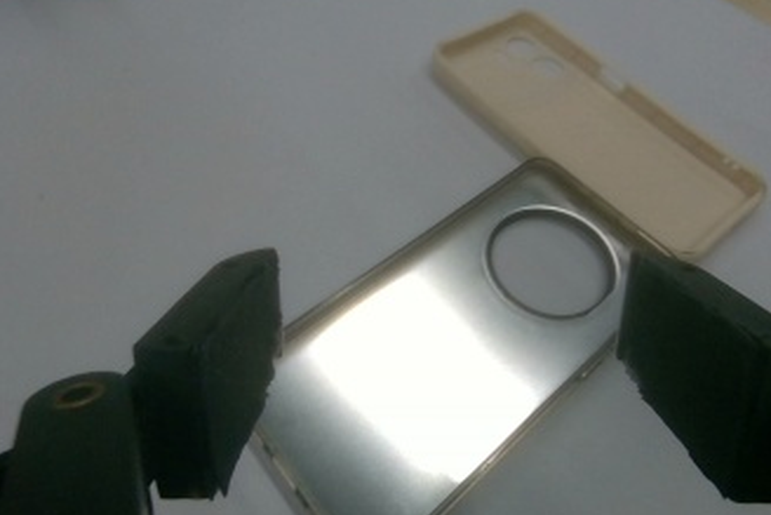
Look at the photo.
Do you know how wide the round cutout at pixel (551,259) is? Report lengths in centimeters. 5.3
